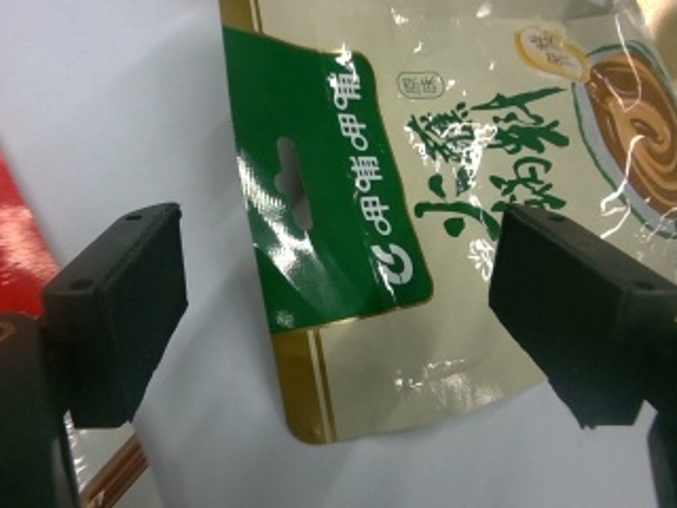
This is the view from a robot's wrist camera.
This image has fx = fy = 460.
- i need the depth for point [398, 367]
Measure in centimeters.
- 11.9 centimeters
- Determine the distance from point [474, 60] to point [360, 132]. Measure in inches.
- 2.2 inches
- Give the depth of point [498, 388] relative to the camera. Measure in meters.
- 0.130 meters
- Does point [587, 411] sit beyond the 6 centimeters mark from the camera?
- yes
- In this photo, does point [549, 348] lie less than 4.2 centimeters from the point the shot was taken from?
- no
